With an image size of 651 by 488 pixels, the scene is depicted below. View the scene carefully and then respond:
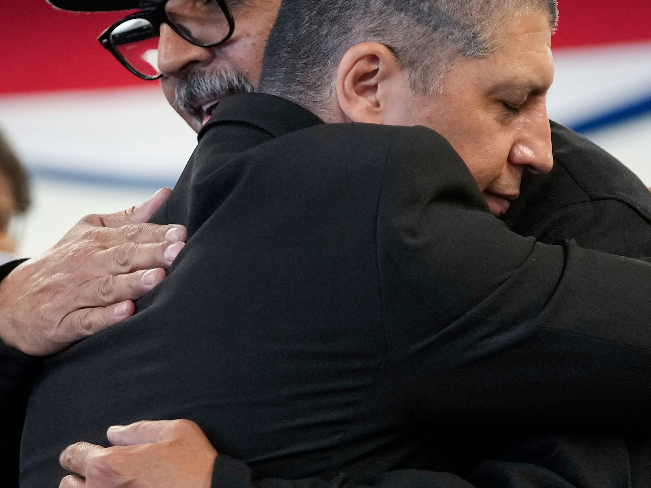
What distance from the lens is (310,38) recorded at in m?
3.09

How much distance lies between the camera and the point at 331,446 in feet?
9.48

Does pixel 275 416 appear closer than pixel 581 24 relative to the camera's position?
Yes

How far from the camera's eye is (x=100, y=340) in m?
3.08

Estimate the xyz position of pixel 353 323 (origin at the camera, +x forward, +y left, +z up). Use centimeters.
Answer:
(285, -2, -5)

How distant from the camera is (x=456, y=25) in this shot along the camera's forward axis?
9.76ft

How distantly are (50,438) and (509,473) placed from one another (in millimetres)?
449

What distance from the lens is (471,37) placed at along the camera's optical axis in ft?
9.76

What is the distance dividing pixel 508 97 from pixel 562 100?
10517mm

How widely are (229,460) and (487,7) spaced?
14.7 inches

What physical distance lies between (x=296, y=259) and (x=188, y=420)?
0.16 meters

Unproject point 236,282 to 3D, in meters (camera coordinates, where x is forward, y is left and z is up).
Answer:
(2.93, 0.06, -0.03)

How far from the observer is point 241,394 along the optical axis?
293cm

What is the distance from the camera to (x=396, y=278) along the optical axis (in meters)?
2.82

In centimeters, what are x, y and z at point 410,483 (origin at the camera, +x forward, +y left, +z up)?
(283, -6, -16)

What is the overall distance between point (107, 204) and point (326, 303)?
1207 cm

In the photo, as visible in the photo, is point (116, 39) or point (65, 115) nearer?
point (116, 39)

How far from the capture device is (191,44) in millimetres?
3743

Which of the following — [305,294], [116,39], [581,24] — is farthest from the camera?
[581,24]

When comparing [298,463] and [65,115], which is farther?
[65,115]

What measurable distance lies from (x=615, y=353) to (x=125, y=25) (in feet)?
3.94

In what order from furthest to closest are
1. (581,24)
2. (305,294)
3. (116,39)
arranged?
1. (581,24)
2. (116,39)
3. (305,294)

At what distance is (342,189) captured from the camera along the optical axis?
9.38ft
